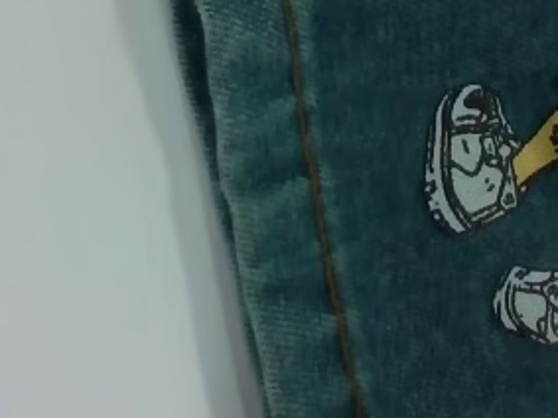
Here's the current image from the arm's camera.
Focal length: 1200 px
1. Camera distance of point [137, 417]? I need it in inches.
6.7 in.
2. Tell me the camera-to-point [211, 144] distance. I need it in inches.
7.0 in.
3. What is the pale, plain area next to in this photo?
The edge of the denim fabric
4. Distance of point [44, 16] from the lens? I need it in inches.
6.6 in.
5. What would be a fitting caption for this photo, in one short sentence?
A close-up of a denim item's stitched edge, with cartoon sneakers printed on the cloth.
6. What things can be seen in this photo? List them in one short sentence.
Blue denim fabric with a stitched edge and printed cartoon shoes, lying on a plain pale surface.
